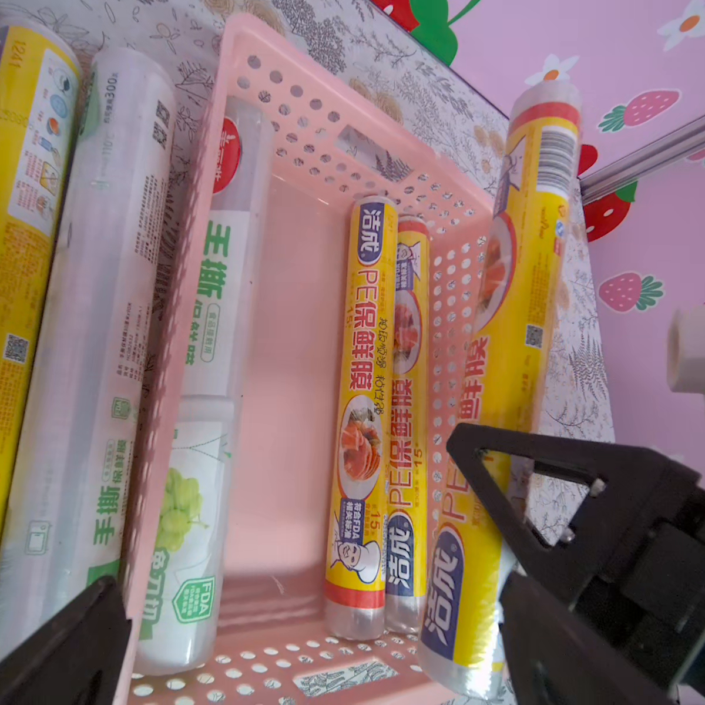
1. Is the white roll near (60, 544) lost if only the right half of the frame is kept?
Yes.
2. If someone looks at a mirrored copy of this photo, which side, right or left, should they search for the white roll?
Right.
